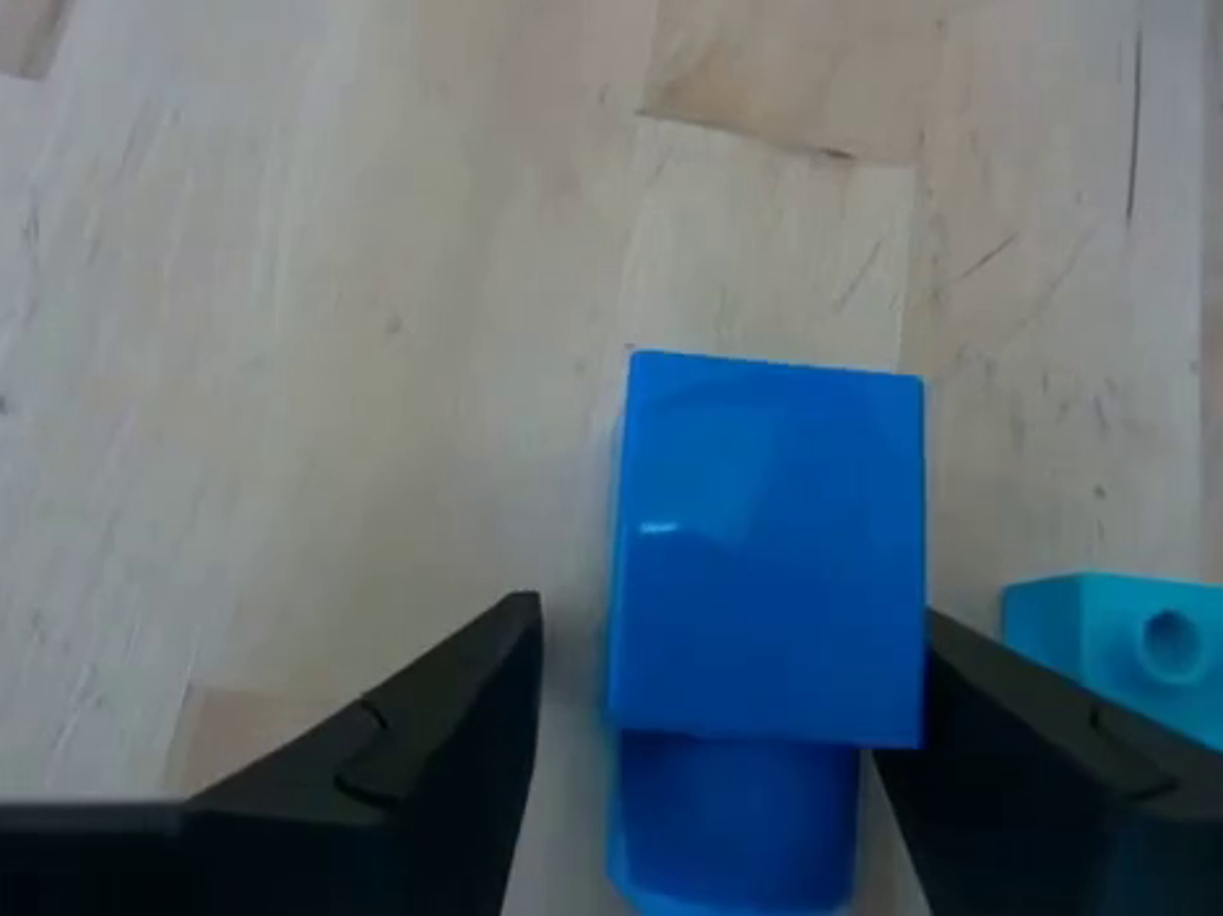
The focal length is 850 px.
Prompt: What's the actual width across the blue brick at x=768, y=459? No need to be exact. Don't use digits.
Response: three centimetres

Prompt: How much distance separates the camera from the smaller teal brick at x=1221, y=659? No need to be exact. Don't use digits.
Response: ten centimetres

